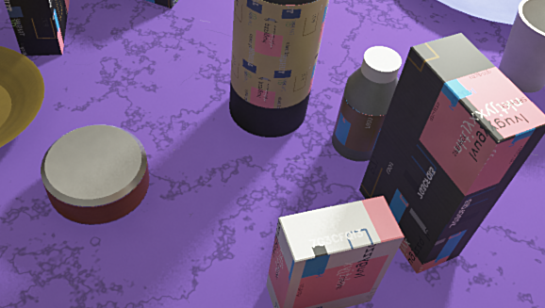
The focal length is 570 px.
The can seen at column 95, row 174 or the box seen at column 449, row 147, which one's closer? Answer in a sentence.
Comparing how far the box seen at column 449, row 147 and the can seen at column 95, row 174 are from the camera, the nearer is the box.
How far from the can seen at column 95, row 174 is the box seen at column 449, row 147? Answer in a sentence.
The real-world distance between the box seen at column 449, row 147 and the can seen at column 95, row 174 is approximately 26.7cm.
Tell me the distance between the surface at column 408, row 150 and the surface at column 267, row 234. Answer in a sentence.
The vector from the surface at column 408, row 150 to the surface at column 267, row 234 has a length of 13.5cm.
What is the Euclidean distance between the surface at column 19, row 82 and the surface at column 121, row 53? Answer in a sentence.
Going straight from the surface at column 19, row 82 to the surface at column 121, row 53 covers 10.7cm.
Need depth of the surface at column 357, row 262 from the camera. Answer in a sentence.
The range from the camera to the surface at column 357, row 262 is 37.7cm.
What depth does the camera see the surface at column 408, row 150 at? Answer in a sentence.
The z-distance from the camera to the surface at column 408, row 150 is 42.0cm.
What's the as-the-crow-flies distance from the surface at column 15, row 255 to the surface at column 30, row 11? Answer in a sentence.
The surface at column 15, row 255 and the surface at column 30, row 11 are 24.0cm apart.
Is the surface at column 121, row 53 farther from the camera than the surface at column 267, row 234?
Yes
